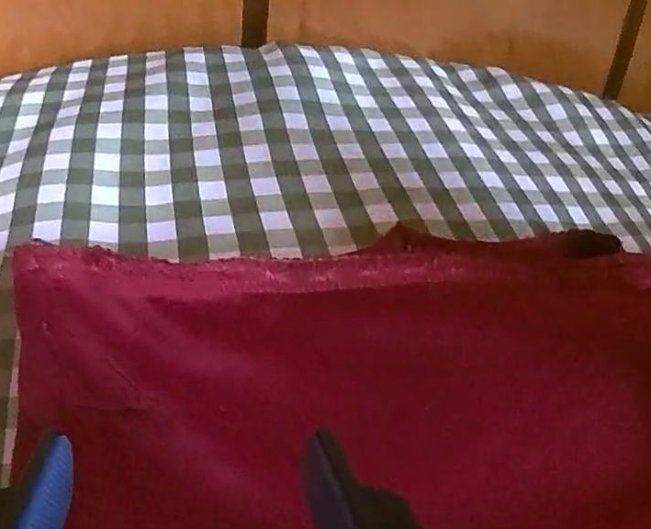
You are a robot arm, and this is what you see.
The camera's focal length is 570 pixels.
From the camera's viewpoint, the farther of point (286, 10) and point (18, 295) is point (286, 10).
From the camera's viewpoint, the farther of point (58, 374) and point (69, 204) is point (69, 204).
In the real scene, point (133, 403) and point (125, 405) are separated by 0.3 centimetres, point to point.
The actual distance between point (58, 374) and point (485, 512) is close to 14.5 centimetres.
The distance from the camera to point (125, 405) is 16.2 centimetres.
